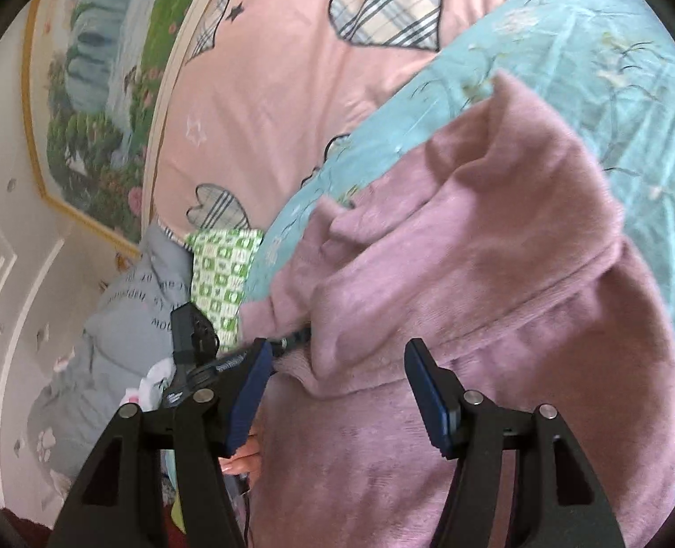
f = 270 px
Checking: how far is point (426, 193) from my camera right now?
About 23.6 centimetres from the camera.
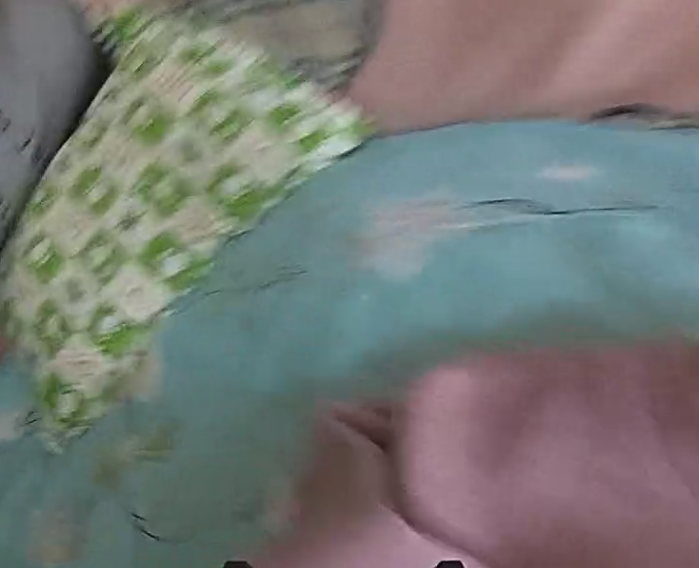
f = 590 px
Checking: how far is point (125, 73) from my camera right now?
About 47.6 centimetres from the camera.
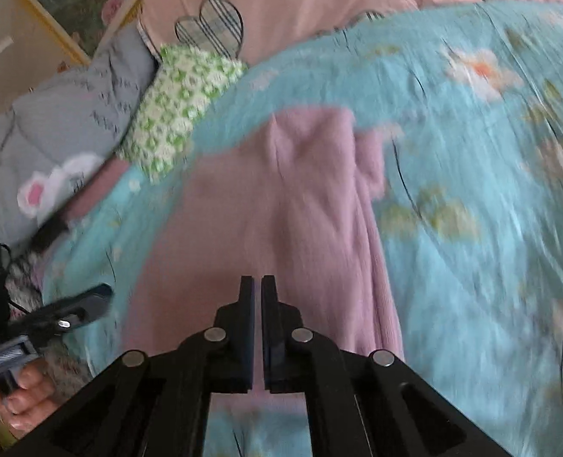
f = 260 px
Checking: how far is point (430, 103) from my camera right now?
About 23.2 centimetres from the camera.
